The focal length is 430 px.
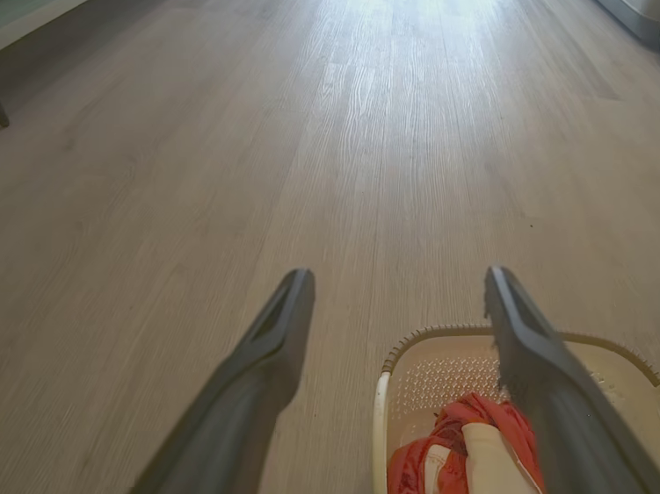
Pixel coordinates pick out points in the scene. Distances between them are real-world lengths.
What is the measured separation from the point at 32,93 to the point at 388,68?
0.876m

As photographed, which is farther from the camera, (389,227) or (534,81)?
(534,81)

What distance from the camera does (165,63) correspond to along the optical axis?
121.6 cm

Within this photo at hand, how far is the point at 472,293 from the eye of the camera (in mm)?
666

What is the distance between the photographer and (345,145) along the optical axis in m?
0.959

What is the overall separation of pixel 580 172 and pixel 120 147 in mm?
989

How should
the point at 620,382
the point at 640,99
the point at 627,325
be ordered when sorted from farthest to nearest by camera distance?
the point at 640,99
the point at 627,325
the point at 620,382

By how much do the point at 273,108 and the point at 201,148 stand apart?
218 mm

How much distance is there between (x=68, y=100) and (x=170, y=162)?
36.7 centimetres

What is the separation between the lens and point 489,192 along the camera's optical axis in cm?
84.5

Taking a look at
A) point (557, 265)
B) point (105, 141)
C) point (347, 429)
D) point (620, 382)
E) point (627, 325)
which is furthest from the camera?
point (105, 141)

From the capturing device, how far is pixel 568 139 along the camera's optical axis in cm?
98.9

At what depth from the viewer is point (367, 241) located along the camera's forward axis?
75.4 centimetres

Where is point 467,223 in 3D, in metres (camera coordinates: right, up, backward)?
(0.256, 0.045, -0.781)

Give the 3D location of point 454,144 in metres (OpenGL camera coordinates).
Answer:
(0.288, 0.243, -0.965)

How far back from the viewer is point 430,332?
0.440m

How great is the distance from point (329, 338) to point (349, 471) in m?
0.179

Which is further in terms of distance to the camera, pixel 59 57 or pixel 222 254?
pixel 59 57

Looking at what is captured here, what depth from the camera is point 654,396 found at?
0.390 metres

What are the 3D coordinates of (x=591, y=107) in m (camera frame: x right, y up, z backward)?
(0.747, 0.407, -1.110)

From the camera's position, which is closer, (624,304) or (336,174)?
(624,304)

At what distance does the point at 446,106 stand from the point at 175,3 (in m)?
1.063

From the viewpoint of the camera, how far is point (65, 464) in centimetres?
53.1
